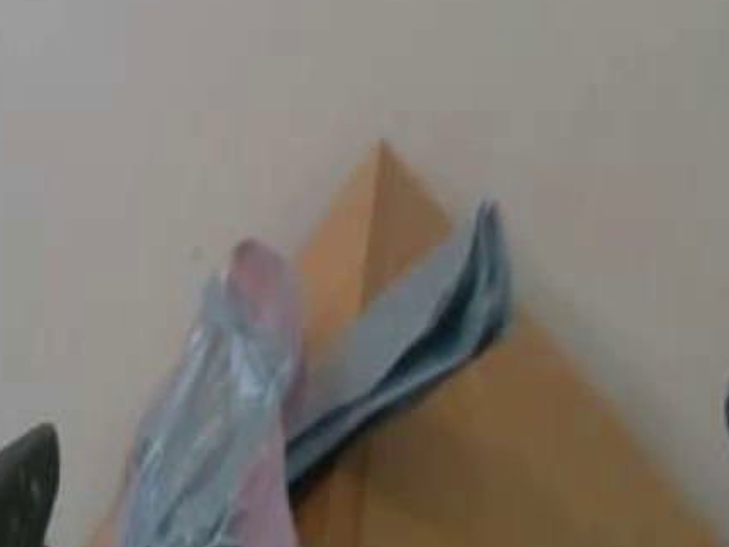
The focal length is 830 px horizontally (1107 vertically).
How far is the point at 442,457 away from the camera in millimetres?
378

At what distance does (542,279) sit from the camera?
0.60 meters

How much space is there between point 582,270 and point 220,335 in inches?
12.72

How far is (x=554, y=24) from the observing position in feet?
1.79

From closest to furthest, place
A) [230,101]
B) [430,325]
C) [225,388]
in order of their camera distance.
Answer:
1. [430,325]
2. [225,388]
3. [230,101]

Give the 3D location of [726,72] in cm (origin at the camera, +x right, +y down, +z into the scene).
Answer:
(23.2, -9.6, 55.1)

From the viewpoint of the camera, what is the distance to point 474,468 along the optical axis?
39.9 cm

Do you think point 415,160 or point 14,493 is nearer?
point 14,493

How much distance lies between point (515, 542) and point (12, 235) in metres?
0.42

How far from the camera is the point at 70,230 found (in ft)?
2.02

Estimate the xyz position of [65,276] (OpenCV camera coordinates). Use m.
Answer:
(-0.227, 0.001, 0.628)

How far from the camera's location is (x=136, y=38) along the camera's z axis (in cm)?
56.4

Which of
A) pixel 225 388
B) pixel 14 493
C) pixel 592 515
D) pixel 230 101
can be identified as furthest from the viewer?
pixel 230 101

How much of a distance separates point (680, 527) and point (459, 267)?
396 millimetres

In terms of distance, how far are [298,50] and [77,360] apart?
0.856 ft

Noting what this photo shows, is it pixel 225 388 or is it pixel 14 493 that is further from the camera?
pixel 225 388

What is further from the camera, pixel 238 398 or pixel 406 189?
pixel 406 189

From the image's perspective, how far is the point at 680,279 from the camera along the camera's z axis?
1.969ft

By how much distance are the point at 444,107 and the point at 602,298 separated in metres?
0.16

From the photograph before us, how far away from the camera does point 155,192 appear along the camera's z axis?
601mm

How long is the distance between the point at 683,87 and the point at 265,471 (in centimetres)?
39.8

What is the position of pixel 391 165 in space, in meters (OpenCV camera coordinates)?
(0.018, -0.052, 0.553)

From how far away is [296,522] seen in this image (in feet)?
0.97
